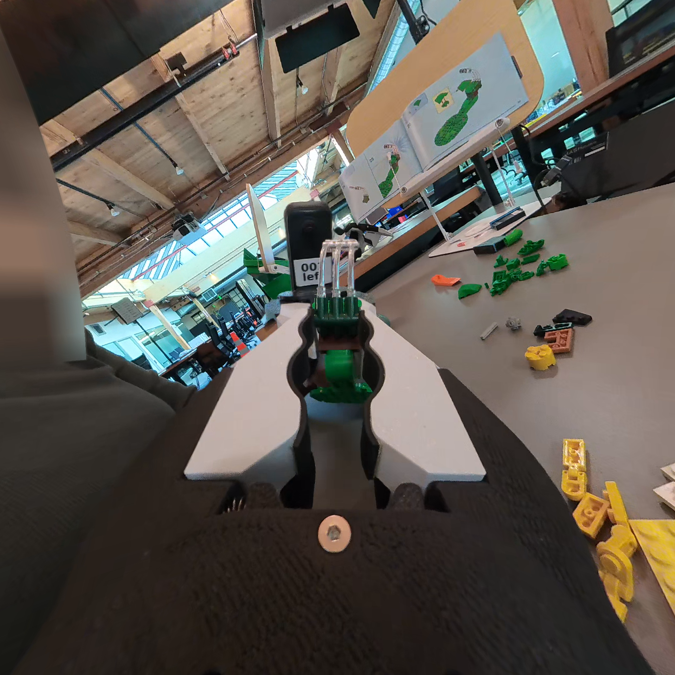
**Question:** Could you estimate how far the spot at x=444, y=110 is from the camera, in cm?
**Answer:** 53.3cm.

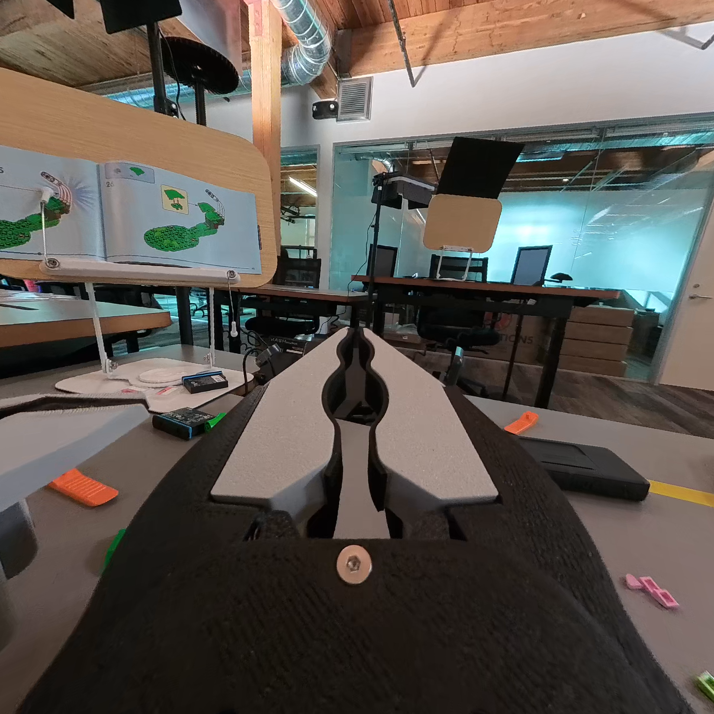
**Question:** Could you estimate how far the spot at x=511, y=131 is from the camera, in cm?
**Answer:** 304.6cm.

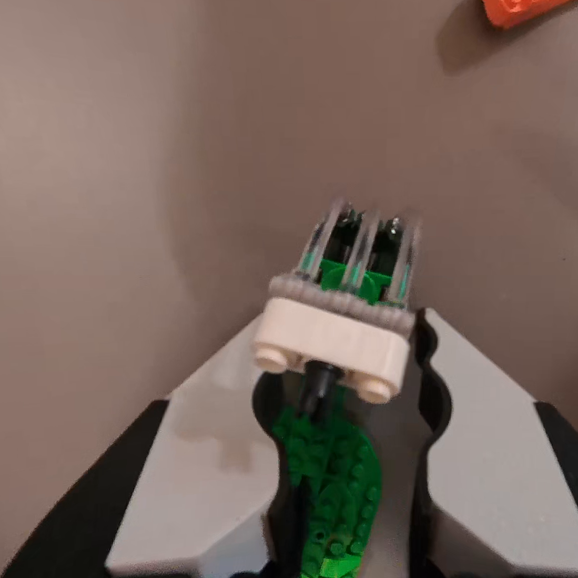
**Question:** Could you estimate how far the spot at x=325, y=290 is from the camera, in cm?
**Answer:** 6.8cm.

